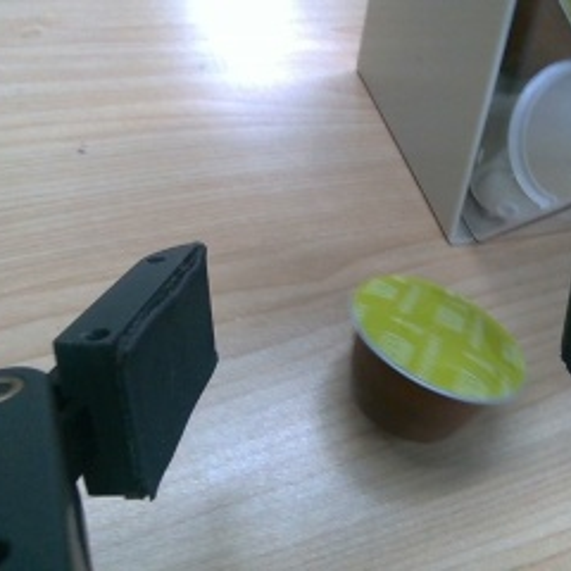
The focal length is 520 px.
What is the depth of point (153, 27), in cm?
26.8
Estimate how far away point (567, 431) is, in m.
0.17
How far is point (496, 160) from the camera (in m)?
0.18
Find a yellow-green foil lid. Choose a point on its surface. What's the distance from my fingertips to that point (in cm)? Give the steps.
Where the fingertips would meet: at (379, 263), depth ≈ 10.8 cm
Yellow-green foil lid: at (424, 329), depth ≈ 14.3 cm
Forward = object depth - fingertip depth = 14.3 - 10.8 = 3.5 cm
Right of the fingertips ≈ 1.4 cm
Down from the fingertips ≈ 1.7 cm
Straight-line distance = √(forward² + right² + down²) = √(3.5² + 1.4² + 1.7²) = 4.1 cm
